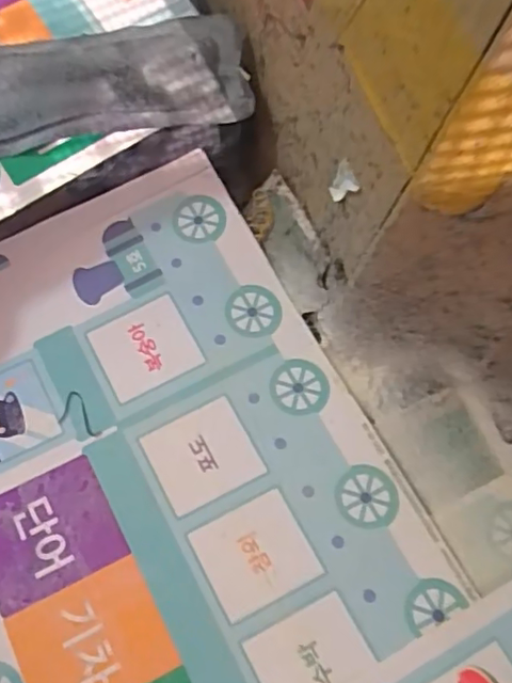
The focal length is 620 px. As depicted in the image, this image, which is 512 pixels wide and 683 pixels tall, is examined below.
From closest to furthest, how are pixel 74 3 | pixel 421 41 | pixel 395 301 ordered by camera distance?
pixel 421 41 < pixel 395 301 < pixel 74 3

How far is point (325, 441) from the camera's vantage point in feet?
1.397

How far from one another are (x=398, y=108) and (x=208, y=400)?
0.702 ft

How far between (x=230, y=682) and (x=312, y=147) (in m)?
0.341

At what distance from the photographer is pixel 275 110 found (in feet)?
1.556

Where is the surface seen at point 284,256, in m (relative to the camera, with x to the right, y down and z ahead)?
(0.016, -0.061, 0.466)

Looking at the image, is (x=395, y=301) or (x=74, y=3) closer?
(x=395, y=301)

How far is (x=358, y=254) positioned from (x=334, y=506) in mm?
161

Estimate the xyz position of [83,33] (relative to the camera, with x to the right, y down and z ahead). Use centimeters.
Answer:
(-13.8, -23.9, 47.9)

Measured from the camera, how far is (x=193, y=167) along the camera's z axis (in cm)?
49.4

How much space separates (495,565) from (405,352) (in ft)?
0.473

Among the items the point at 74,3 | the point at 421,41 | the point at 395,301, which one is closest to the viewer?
the point at 421,41

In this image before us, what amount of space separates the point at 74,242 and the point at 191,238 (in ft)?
0.296

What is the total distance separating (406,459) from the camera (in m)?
0.430

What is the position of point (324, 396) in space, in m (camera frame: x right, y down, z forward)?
(0.043, 0.039, 0.438)

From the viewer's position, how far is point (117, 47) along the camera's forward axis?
0.465 m

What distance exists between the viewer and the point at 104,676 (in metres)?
0.351

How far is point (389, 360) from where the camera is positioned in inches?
17.59

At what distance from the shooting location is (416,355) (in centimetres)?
43.6

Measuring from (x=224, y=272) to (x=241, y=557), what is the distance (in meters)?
0.203

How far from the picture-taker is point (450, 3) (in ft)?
0.941
